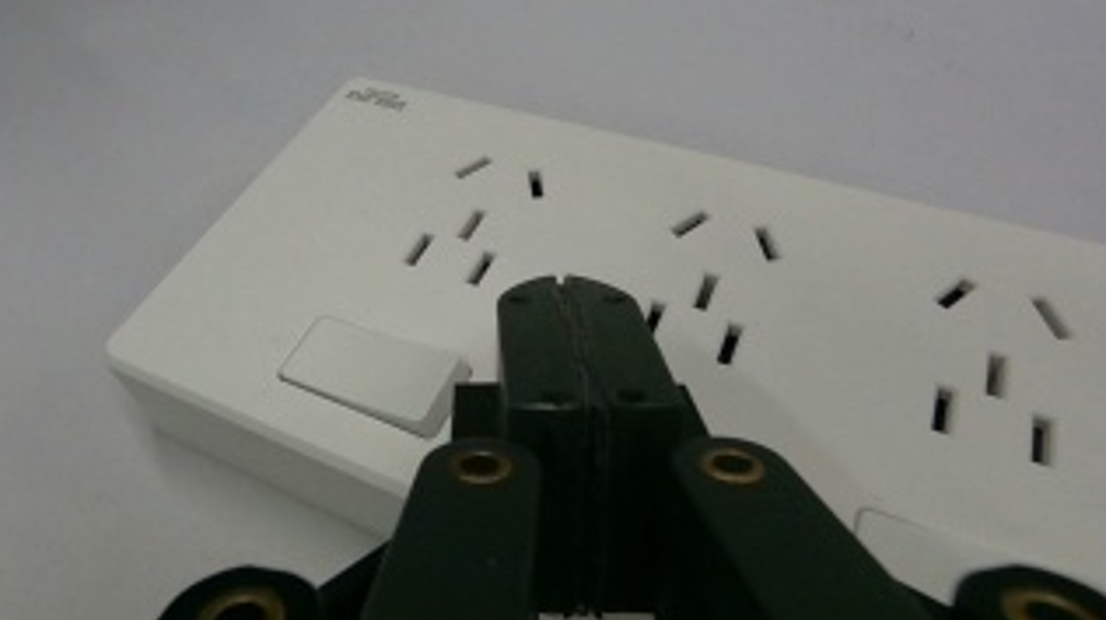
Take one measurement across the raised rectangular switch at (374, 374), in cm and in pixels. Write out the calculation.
True size ≈ 1.3 cm
Opposite edges: (361, 410), (388, 338)
Apparent size = √((388 - 361)² + (410 - 338)²) = 77 px
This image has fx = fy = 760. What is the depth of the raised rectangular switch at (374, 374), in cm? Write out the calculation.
Depth = focal length · true size / apparent size = 760 · 1.3 / 77 = 12.8 cm
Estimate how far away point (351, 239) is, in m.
0.143
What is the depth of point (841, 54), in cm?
20.4
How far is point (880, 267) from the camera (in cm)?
12.7
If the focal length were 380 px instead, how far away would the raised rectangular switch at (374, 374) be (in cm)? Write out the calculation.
Depth = focal length · true size / apparent size = 380 · 1.3 / 77 = 6.4 cm
